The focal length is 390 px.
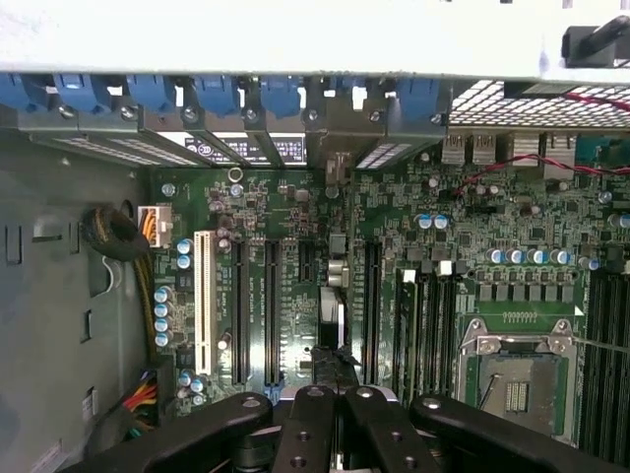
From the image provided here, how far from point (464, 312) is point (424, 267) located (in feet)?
0.15

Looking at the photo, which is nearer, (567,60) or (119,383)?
(567,60)

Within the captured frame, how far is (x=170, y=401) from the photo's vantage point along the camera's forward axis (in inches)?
9.18

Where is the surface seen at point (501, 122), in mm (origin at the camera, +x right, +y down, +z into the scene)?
(95, -60, 195)

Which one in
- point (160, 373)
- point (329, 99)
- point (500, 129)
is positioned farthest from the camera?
point (160, 373)

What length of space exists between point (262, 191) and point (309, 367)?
113 mm

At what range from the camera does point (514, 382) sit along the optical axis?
9.66 inches

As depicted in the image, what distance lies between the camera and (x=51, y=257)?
0.516 feet

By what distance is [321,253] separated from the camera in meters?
0.24

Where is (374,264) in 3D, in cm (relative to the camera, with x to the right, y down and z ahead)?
(3.7, 1.4, 23.8)

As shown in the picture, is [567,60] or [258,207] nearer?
[567,60]

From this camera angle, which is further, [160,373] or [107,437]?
[160,373]

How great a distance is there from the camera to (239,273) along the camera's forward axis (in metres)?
0.24

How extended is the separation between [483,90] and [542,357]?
18.5 centimetres

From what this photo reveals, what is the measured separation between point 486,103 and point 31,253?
190mm

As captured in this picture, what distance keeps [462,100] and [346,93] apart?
5.9cm

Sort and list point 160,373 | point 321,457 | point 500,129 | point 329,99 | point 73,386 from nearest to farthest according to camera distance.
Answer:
1. point 321,457
2. point 329,99
3. point 73,386
4. point 500,129
5. point 160,373

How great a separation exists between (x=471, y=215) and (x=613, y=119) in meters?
0.08

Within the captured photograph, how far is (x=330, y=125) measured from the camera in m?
0.13

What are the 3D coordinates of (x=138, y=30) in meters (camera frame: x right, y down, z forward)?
(-0.039, -0.046, 0.084)

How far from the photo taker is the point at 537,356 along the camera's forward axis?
24.4 cm

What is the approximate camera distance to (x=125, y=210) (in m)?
0.22

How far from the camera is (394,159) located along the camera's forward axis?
0.623ft
